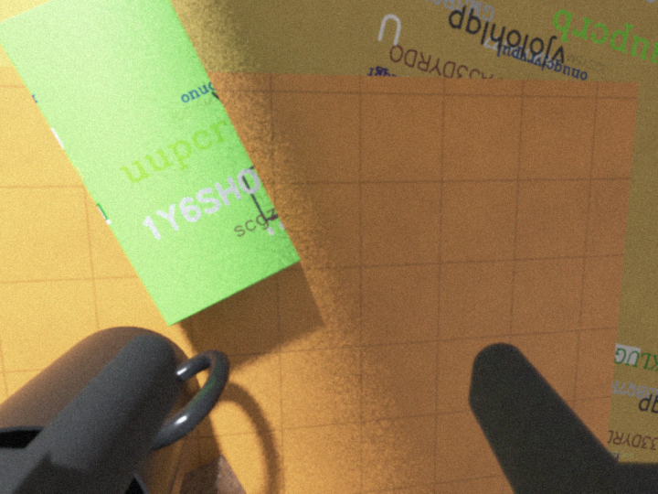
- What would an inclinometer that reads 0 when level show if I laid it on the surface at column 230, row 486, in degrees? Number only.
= 90
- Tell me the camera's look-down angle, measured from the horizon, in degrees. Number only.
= 78
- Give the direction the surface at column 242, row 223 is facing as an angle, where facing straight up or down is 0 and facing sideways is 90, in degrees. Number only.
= 0
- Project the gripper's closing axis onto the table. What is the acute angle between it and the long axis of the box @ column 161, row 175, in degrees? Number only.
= 63
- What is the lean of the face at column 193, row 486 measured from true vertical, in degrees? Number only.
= 0
